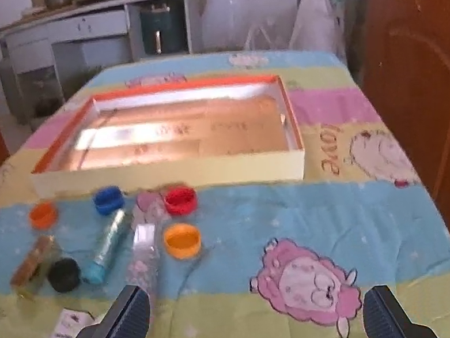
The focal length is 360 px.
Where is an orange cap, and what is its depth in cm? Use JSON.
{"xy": [180, 240], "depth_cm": 28.8}
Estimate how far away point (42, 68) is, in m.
1.737
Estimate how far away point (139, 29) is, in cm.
172.9
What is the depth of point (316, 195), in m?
0.337
